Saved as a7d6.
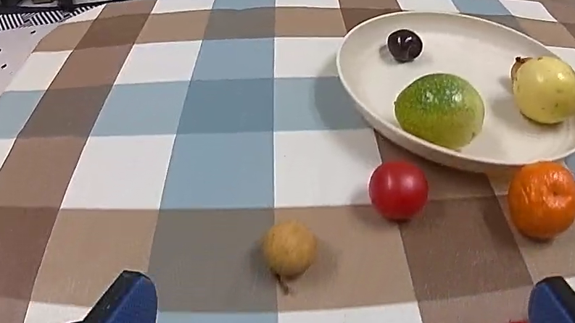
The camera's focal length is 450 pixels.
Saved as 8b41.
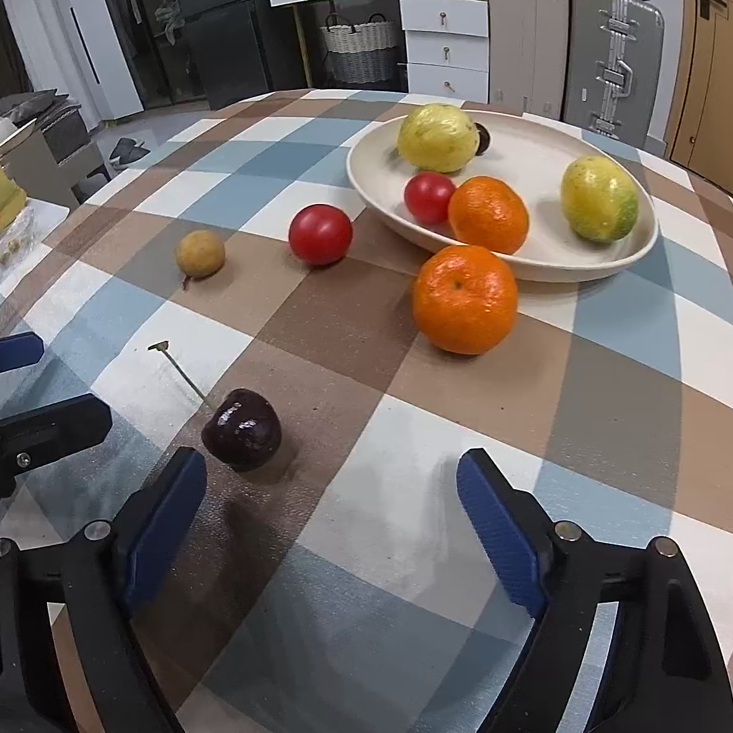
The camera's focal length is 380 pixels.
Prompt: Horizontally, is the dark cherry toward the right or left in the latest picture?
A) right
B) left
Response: B

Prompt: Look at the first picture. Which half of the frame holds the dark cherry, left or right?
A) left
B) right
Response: B

